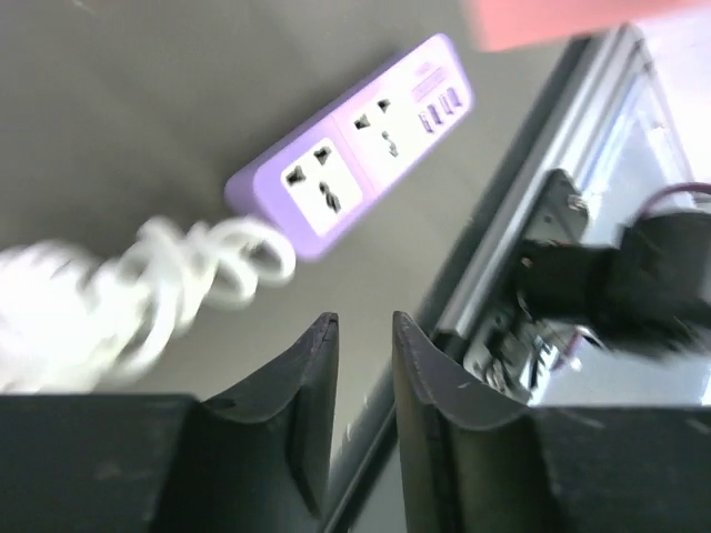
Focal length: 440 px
What depth would a depth sensor at the camera report for pixel <446, 195> in centimeters?
31

Estimate the camera's range to pixel <393, 415>. In centimeters, please.
30

Okay, how far behind pixel <312, 229> does pixel <486, 131> sit in centimeters?
13

From the camera, how far is pixel <429, 257> in centimeters?
30

